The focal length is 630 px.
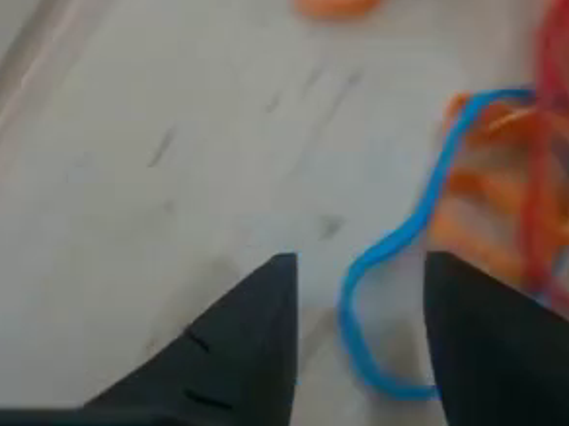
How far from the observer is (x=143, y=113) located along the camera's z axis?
0.142 metres

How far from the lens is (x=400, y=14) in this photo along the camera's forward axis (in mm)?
152

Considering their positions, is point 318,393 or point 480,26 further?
point 480,26

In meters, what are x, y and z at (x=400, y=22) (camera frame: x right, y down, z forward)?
(0.029, -0.047, 0.151)

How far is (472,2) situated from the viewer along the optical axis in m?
0.154

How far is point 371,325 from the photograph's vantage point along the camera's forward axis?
0.128m

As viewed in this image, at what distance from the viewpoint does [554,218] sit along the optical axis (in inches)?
5.07

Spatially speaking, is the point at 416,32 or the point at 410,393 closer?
the point at 410,393

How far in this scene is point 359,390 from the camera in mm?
124

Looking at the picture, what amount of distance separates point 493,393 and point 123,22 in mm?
118

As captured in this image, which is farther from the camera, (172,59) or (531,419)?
(172,59)

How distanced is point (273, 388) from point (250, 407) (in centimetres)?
1.6

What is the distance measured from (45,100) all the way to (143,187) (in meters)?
0.032

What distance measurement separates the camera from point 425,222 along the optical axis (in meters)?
0.131

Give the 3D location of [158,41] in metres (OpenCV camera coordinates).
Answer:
(-0.030, -0.041, 0.148)

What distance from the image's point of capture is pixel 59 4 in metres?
0.152

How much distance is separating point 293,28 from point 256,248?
55mm
